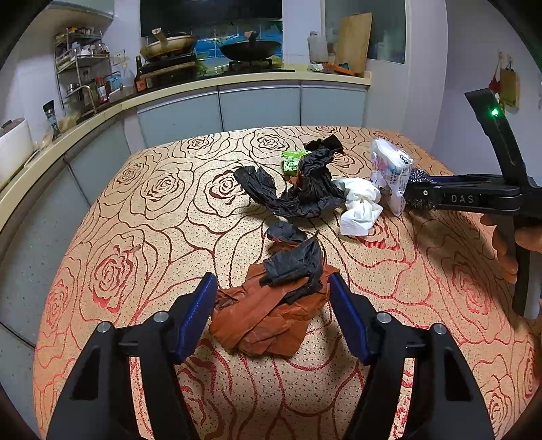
**Between the point at (x=329, y=115) and the point at (x=212, y=215), what's closest to the camera?**
the point at (x=212, y=215)

**Range to the point at (x=233, y=263)?**
16.9 centimeters

**Of the point at (x=205, y=258) and the point at (x=241, y=67), which has the smaller depth?**
the point at (x=205, y=258)

**Please report the distance between the lens and the point at (x=247, y=292).**
12.1 centimeters

**Now find how far the point at (x=205, y=258) is from the point at (x=174, y=173).**
17.9 centimeters

